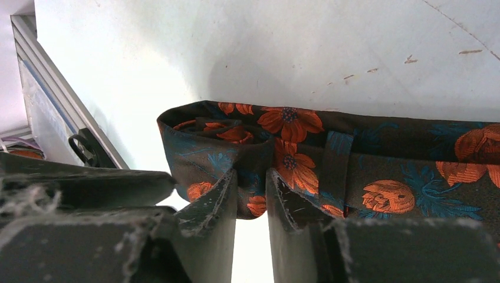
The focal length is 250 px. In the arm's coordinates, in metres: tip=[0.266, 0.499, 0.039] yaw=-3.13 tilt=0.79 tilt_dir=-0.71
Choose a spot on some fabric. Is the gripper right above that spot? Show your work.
Fabric: pixel (375, 167)
Where the gripper would land: (250, 172)
Error right in the picture ≈ 0.063 m
Error up in the picture ≈ 0.017 m
Picture right, in the arm's axes = (cos(yaw), sin(yaw)) = (cos(-3.13), sin(-3.13)) = (-1.000, -0.012)
Picture up, in the arm's axes = (-sin(yaw), cos(yaw)) = (0.012, -1.000)
Move = error right × picture right + error up × picture up = 0.063 × (-1.000, -0.012) + 0.017 × (0.012, -1.000) = (-0.063, -0.018) m
Target = tip + move = (0.266, 0.499) + (-0.063, -0.018) = (0.203, 0.481) m
Length of the move = √((-0.063)² + (-0.018)²) = 0.066 m
Lined up (within 0.02 m)? 0.066 ≥ 0.02, so no
